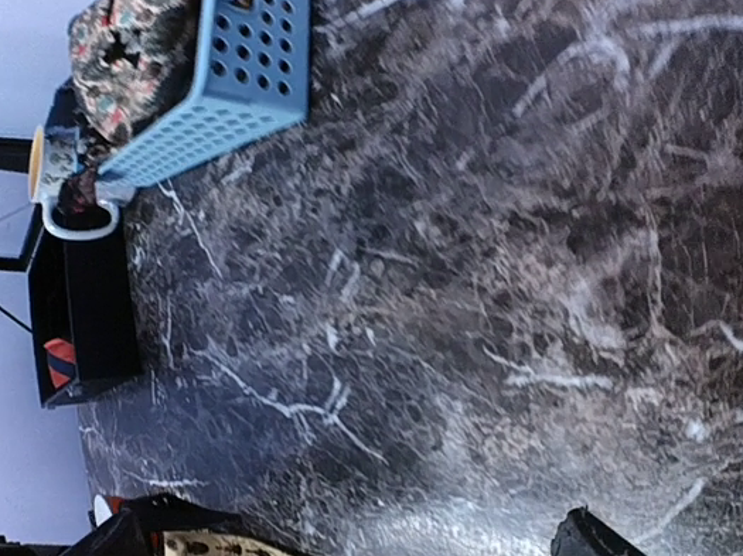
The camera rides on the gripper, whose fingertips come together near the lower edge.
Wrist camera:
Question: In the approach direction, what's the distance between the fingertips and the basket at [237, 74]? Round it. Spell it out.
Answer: twenty-two centimetres

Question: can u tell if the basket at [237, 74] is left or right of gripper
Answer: left

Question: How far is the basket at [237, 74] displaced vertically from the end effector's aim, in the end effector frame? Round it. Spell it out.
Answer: up by nine centimetres

